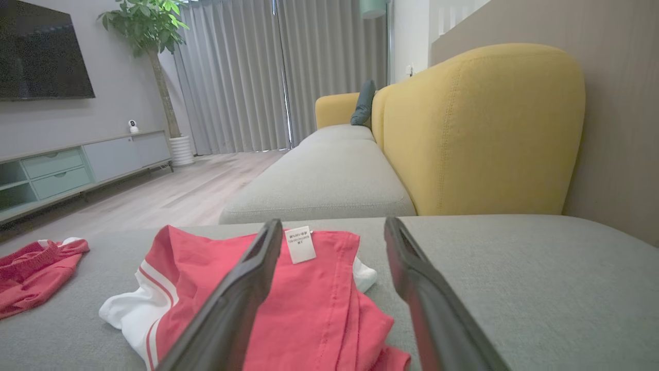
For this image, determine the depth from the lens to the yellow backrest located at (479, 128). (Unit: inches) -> The depth is 20.3 in.
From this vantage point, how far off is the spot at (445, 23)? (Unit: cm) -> That's 153.5 cm.
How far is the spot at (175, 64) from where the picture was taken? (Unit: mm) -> It's 3620 mm away.
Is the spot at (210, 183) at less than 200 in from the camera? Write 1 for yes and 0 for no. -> 1
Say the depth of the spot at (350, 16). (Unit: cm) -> It's about 327.3 cm away.
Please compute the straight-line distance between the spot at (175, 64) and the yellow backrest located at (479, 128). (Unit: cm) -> Approximately 444.4 cm.
